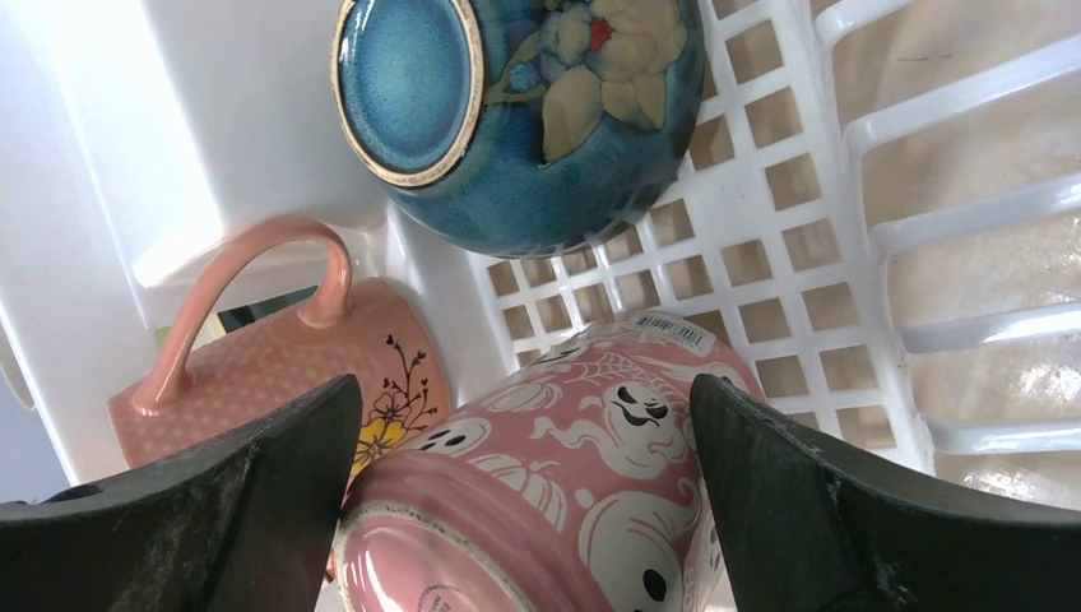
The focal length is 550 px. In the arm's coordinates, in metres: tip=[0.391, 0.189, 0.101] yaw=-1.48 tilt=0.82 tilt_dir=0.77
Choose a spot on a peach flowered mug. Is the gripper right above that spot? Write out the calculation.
Peach flowered mug: at (351, 332)
Spot straight below the gripper: (526, 385)
Offset right in the image ~ -0.086 m
Offset up in the image ~ -0.003 m
Image right, in the arm's axes = (cos(yaw), sin(yaw)) = (cos(-1.48), sin(-1.48)) = (0.091, -0.996)
Image up, in the arm's axes = (-sin(yaw), cos(yaw)) = (0.996, 0.091)
Move = offset right * image right + offset up * image up = -0.086 * (0.091, -0.996) + (-0.003) * (0.996, 0.091) = (-0.011, 0.085) m
Target = tip + move = (0.391, 0.189) + (-0.011, 0.085) = (0.380, 0.274) m
Length of the move = sqrt((-0.011)**2 + 0.085**2) = 0.086 m
Lined up (within 0.02 m)? 0.086 >= 0.02, so no
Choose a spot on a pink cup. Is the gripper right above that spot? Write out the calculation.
Pink cup: at (530, 510)
Spot straight below the gripper: (526, 385)
Offset right in the image ~ 0.027 m
Offset up in the image ~ -0.008 m
Image right, in the arm's axes = (cos(yaw), sin(yaw)) = (cos(-1.48), sin(-1.48)) = (0.091, -0.996)
Image up, in the arm's axes = (-sin(yaw), cos(yaw)) = (0.996, 0.091)
Move = offset right * image right + offset up * image up = 0.027 * (0.091, -0.996) + (-0.008) * (0.996, 0.091) = (-0.006, -0.028) m
Target = tip + move = (0.391, 0.189) + (-0.006, -0.028) = (0.385, 0.161) m
Length of the move = sqrt((-0.006)**2 + (-0.028)**2) = 0.029 m
Lined up (within 0.02 m)? 0.029 >= 0.02, so no
